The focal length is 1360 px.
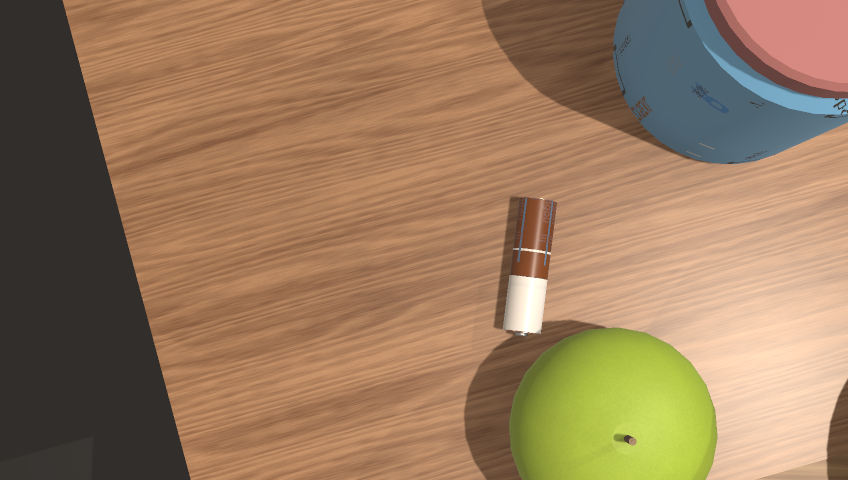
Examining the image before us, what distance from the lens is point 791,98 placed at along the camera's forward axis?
38.6cm

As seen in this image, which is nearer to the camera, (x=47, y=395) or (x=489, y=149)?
(x=489, y=149)

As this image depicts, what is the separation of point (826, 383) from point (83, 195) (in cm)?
87.1

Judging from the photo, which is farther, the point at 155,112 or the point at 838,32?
the point at 155,112

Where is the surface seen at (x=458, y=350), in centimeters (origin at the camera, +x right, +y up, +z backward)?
(1.3, -4.2, -51.4)

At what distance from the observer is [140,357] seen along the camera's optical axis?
123.8cm

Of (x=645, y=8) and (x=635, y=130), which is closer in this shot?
(x=645, y=8)

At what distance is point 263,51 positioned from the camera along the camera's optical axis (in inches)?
20.45

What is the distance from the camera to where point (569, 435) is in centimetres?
45.0

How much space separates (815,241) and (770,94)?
147 millimetres

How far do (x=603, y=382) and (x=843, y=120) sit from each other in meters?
0.115

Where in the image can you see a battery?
(529, 266)

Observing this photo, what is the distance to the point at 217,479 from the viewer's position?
510mm

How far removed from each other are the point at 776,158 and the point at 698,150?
1.68 inches

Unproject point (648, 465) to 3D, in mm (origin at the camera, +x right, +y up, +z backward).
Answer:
(74, -74, -447)

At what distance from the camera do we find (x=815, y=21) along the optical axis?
0.369 metres

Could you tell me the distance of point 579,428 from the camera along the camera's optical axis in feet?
1.472

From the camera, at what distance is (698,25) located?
0.388 metres
